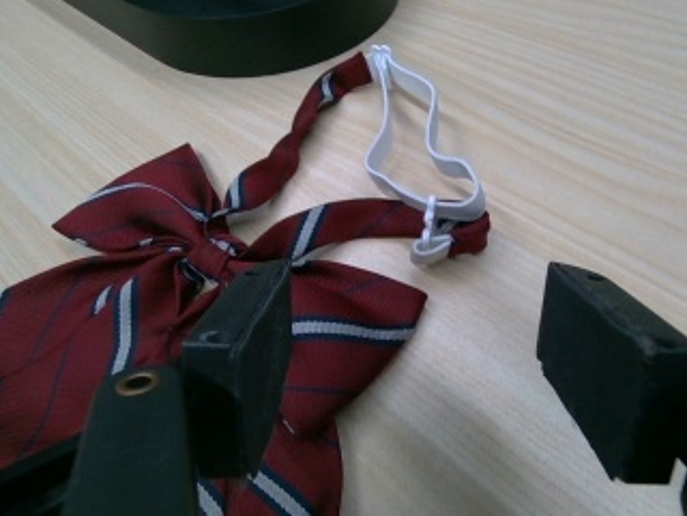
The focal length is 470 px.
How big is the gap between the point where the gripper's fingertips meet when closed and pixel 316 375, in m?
0.04

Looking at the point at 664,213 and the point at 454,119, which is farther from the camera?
the point at 454,119

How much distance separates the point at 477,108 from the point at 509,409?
0.423 ft

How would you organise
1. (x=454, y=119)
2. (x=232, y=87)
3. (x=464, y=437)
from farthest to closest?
(x=232, y=87) → (x=454, y=119) → (x=464, y=437)

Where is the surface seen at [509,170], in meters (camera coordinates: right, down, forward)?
(0.065, -0.034, 0.177)

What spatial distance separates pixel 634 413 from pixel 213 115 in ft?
0.65

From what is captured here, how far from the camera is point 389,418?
0.13 metres

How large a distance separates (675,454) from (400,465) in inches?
2.83

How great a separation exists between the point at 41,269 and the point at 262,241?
85mm

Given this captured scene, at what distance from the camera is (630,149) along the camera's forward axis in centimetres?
17.7

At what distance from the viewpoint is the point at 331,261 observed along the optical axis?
15.3 cm

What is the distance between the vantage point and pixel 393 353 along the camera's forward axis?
0.14 metres

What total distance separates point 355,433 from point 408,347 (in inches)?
1.18

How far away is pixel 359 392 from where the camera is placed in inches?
5.31

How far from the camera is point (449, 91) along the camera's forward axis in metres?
0.21

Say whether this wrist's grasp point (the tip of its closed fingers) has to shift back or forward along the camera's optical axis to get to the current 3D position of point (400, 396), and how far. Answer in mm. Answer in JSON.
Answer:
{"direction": "forward", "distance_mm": 23}

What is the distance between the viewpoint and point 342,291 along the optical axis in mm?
148

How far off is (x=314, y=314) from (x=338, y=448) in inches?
1.48

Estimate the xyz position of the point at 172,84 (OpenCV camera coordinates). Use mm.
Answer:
(-82, -84, 230)

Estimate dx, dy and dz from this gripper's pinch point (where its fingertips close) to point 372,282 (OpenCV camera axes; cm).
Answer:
(-0.6, 0.1, 3.6)

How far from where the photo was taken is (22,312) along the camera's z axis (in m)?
0.16

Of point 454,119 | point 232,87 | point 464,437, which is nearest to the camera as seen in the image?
point 464,437

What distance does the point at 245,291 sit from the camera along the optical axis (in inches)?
3.33

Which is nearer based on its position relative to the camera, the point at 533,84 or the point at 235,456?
the point at 235,456

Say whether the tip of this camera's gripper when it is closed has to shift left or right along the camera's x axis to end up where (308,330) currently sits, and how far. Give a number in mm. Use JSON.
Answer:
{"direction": "left", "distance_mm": 26}

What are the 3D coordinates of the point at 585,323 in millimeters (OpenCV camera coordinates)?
(43, 12, 80)
